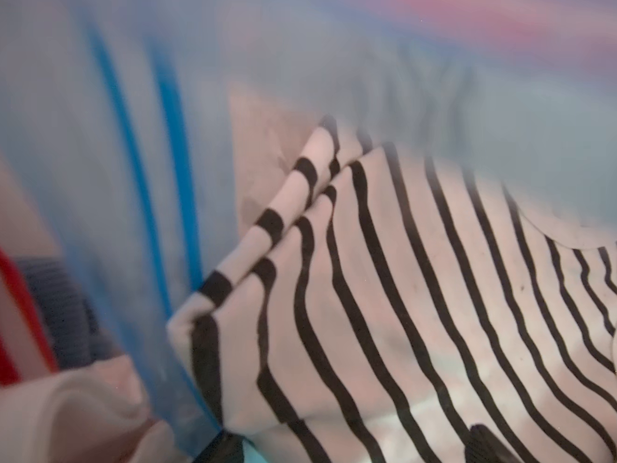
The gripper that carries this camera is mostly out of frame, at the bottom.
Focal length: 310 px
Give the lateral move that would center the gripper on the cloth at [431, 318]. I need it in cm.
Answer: Right 3.6 centimetres
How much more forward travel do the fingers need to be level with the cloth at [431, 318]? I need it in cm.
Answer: About 5.5 centimetres
